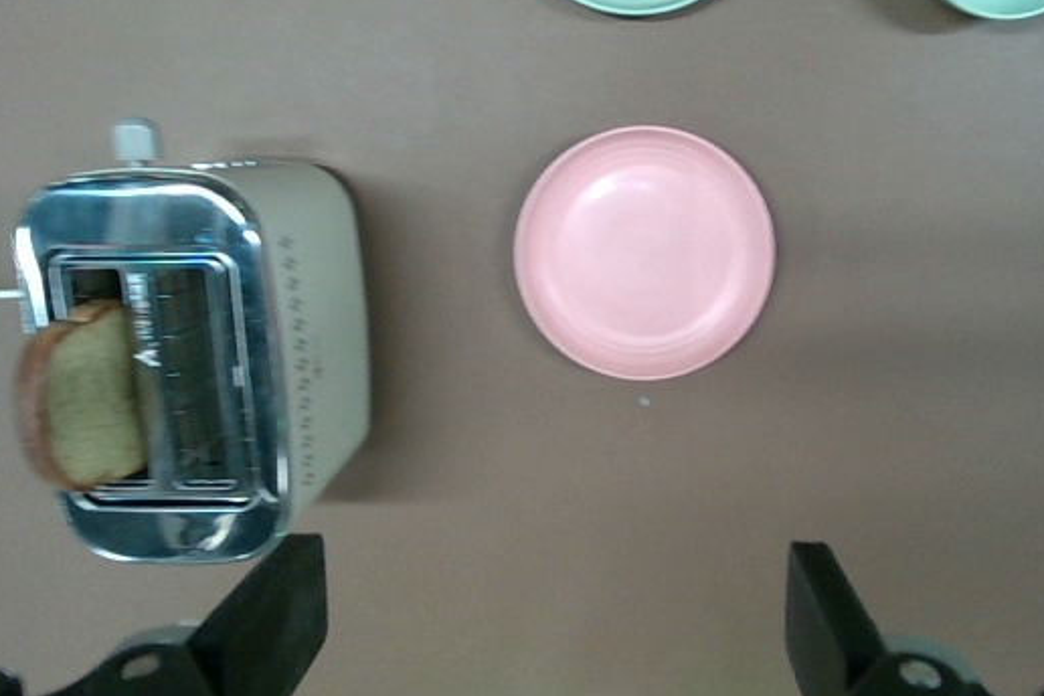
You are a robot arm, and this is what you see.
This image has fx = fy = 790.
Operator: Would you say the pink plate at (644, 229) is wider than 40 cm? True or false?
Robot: False.
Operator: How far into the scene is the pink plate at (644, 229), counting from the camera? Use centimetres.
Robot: It's roughly 62.7 cm from the lens.
